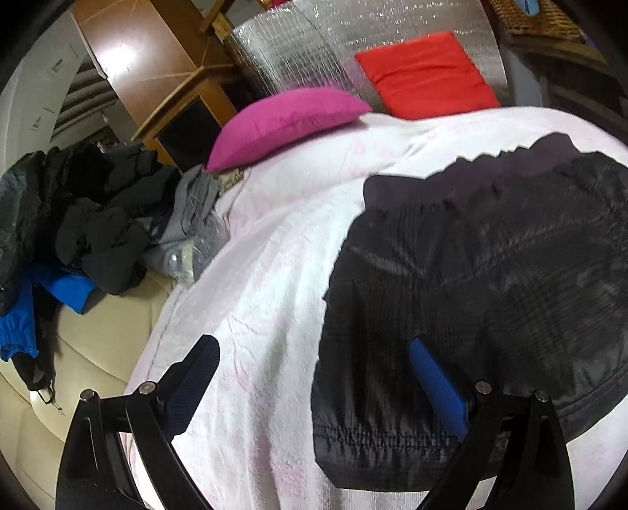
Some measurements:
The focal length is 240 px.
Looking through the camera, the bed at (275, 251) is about 38 centimetres away.
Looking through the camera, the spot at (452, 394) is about 6 centimetres away.
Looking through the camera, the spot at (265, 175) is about 55 centimetres away.
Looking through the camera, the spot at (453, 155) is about 35 centimetres away.
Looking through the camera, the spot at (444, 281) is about 17 centimetres away.
